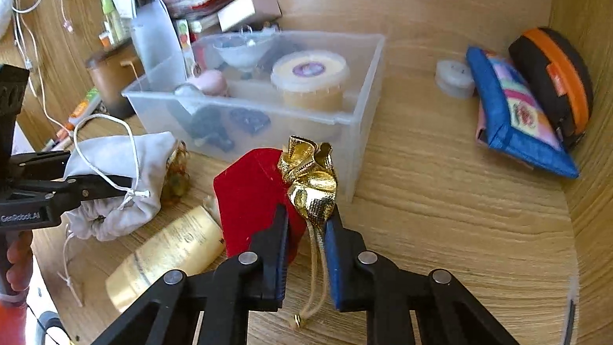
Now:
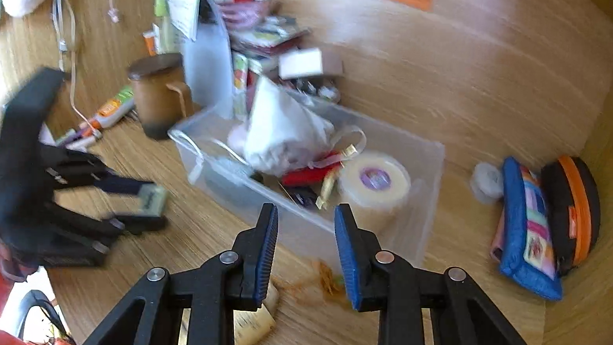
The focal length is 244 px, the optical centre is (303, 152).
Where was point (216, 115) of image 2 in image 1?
[166, 69]
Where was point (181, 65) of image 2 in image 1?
[132, 45]
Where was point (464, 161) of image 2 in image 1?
[424, 64]
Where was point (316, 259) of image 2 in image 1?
hidden
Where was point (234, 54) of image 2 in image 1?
[176, 22]
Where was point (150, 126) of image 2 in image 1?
[114, 107]
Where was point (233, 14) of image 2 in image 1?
out of view
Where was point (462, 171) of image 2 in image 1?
[425, 73]
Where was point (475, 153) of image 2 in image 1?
[433, 52]
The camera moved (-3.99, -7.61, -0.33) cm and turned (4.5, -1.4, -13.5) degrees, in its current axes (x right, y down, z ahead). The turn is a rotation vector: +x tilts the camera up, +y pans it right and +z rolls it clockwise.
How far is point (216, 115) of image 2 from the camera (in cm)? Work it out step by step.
Match in image 1: (166, 69)
Lens distortion: too large to triangulate
Depth ~ 27.9 cm
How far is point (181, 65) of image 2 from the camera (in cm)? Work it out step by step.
Match in image 1: (132, 45)
Lens distortion: too large to triangulate
Depth ~ 29.7 cm
